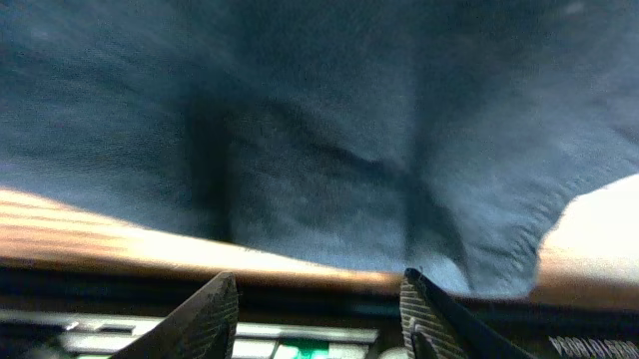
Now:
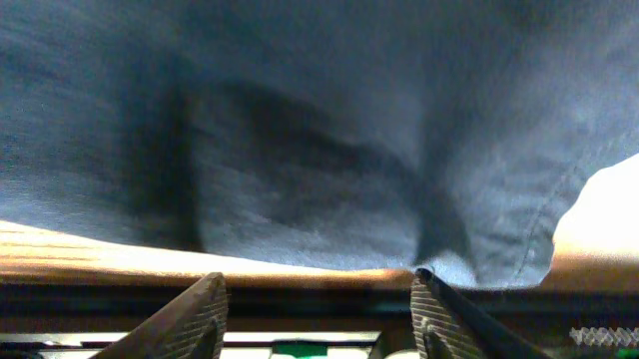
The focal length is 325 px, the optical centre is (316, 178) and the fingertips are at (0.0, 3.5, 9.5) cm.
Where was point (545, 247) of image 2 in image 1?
[531, 262]
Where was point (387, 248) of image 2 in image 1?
[394, 253]
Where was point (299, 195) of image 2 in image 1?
[322, 201]
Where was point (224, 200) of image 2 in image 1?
[259, 202]
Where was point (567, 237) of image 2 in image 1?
[553, 256]
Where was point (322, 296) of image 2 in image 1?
[326, 295]
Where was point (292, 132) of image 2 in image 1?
[320, 147]
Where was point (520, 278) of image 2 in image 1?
[508, 289]
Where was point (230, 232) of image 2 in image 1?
[261, 231]
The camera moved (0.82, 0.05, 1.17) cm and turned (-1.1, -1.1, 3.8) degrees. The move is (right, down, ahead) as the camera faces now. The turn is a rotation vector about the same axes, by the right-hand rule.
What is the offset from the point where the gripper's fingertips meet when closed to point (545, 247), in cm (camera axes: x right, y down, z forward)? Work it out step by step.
In image 1: (531, 262)
Lens distortion: small
Corrected for the turn = (531, 262) rotated by (1.1, 1.1, -3.8) degrees = (544, 242)
Parallax in y = 242 - 247 = -5 px, too small to triangulate
Estimated depth ≈ 11.1 cm
Right of the camera = (x - centre x) · depth / focal length = (545 - 316) · 11.1 / 325 = 7.8 cm
Down from the camera = (y - centre y) · depth / focal length = (247 - 178) · 11.1 / 325 = 2.4 cm
From the fingertips = (right, down, depth) - fingertips = (7.8, 2.4, 11.1) - (0.0, 3.5, 9.5) = (7.8, -1.1, 1.6) cm
Between the fingers? no
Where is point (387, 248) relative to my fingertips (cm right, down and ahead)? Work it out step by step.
In image 1: (394, 253)
Lens distortion: small
Corrected for the turn = (394, 253) rotated by (1.1, 1.1, -3.8) degrees = (405, 241)
Parallax in x = 405 - 387 = 18 px
Pixels from centre = 405 - 316 = 89 px
Depth = (focal length · move right - pixels from centre · move ahead) / parallax = (325 · 0.82 - 89 · 1.17) / 18 = (266.5 - 104.13) / 18 = 162.37 / 18 = 9.0 cm
Right of the camera = (x - centre x) · depth / focal length = (387 - 316) · 9.0 / 325 = 2.0 cm
Down from the camera = (y - centre y) · depth / focal length = (248 - 178) · 9.0 / 325 = 1.9 cm
From the fingertips = (right, down, depth) - fingertips = (2.0, 1.9, 9.0) - (0.0, 3.5, 9.5) = (2.0, -1.6, -0.5) cm
Between the fingers? maybe
